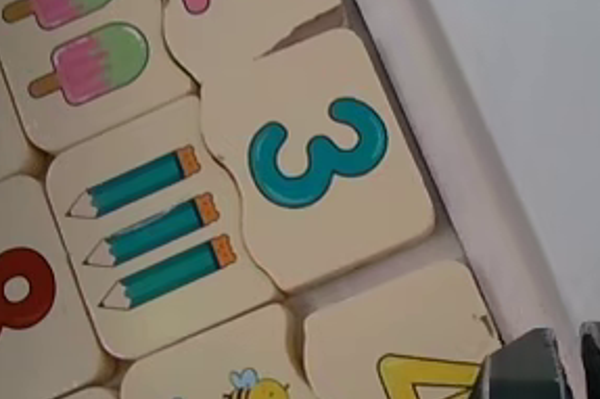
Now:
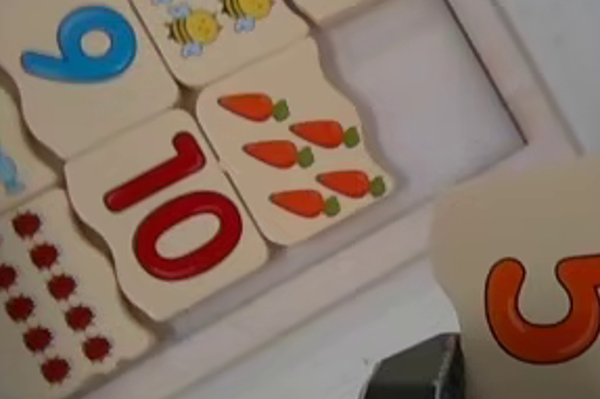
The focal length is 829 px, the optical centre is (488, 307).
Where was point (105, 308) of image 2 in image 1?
out of view
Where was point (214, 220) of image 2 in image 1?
out of view
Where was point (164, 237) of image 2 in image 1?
out of view
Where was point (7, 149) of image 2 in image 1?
out of view
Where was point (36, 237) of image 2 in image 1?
out of view
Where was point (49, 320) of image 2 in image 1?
out of view
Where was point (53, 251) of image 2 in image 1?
out of view
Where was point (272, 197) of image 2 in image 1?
out of view
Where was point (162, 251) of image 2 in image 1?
out of view
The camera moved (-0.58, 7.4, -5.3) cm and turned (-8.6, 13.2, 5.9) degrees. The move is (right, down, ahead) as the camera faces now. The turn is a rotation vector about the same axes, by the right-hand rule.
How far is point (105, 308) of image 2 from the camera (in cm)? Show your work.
Same point in image 1: out of view, so can't triangulate
Depth: about 16.4 cm
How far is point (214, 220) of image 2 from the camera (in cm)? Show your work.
Same point in image 1: out of view, so can't triangulate
Depth: about 16.7 cm
